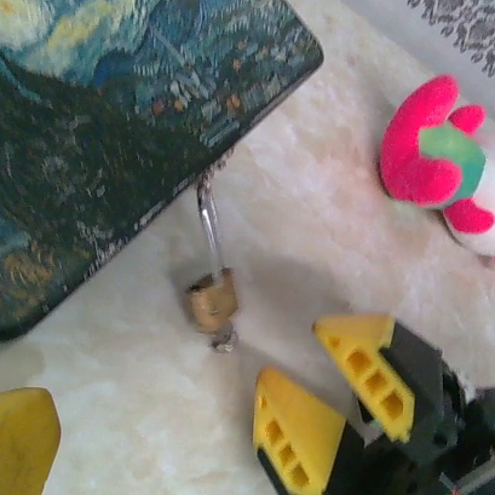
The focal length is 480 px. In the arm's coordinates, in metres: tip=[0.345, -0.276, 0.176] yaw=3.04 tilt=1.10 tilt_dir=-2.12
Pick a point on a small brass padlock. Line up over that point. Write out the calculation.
Small brass padlock: at (211, 298)
Where the gripper would land: (52, 454)
Offset right in the picture ≈ 0.057 m
Offset up in the picture ≈ 0.079 m
Picture right, in the arm's axes = (cos(yaw), sin(yaw)) = (cos(3.04), sin(3.04)) = (-0.995, 0.101)
Picture up, in the arm's axes = (-sin(yaw), cos(yaw)) = (-0.101, -0.995)
Move = offset right × picture right + offset up × picture up = 0.057 × (-0.995, 0.101) + 0.079 × (-0.101, -0.995) = (-0.065, -0.073) m
Target = tip + move = (0.345, -0.276) + (-0.065, -0.073) = (0.280, -0.349) m
Length of the move = √((-0.065)² + (-0.073)²) = 0.098 m
Lined up to begin with (within 0.02 m)? 0.098 ≥ 0.02, so no
